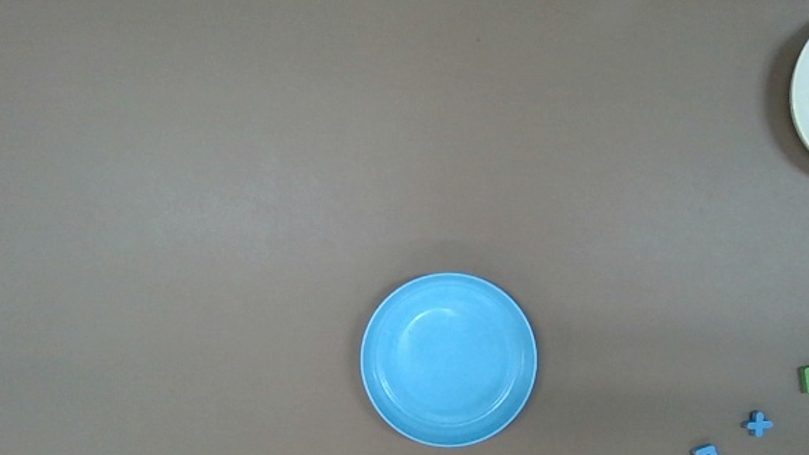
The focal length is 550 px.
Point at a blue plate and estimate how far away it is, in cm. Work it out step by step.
Location: (448, 357)
Endpoints: (361, 359), (536, 359)
Size in the image = 536 - 361 = 175 px
Real size ~ 19.9 cm
Distance = focal length * real size / size in the image = 550 * 19.9 / 175 = 62.5 cm
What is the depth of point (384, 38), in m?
0.623
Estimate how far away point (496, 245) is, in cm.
63.7
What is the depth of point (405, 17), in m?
0.621
